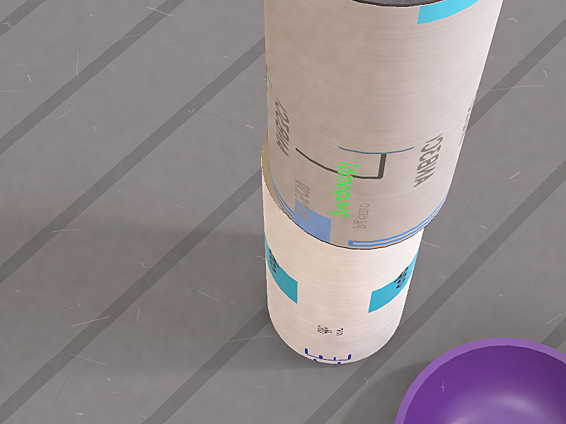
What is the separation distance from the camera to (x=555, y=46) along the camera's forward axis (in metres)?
0.540

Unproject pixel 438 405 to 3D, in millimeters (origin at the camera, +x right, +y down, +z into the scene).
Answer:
(58, 72, 466)

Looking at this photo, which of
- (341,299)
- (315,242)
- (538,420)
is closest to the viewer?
(315,242)

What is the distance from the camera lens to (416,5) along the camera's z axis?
23.9 cm

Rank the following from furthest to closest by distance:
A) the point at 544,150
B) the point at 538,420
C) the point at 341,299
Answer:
the point at 544,150 → the point at 538,420 → the point at 341,299

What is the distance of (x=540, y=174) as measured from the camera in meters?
0.516

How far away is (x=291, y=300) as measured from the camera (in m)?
0.432

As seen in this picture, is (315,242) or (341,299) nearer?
(315,242)

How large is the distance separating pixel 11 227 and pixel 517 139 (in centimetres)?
21.2

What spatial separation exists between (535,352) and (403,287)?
63mm

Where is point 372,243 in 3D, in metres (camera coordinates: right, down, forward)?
(0.025, 0.009, 0.350)

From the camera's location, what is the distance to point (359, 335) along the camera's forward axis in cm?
44.9

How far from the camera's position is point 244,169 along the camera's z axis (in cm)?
51.7

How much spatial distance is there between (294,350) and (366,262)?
0.356ft

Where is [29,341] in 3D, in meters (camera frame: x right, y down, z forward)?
(-0.099, 0.051, 0.488)

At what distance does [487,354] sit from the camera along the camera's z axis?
462mm

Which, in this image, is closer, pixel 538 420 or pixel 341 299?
pixel 341 299

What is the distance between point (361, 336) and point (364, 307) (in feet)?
0.105

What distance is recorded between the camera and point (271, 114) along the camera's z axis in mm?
319

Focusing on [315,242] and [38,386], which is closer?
[315,242]

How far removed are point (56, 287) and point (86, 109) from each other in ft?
0.263

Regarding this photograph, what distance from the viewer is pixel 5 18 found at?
547 mm

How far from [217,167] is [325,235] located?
6.84 inches
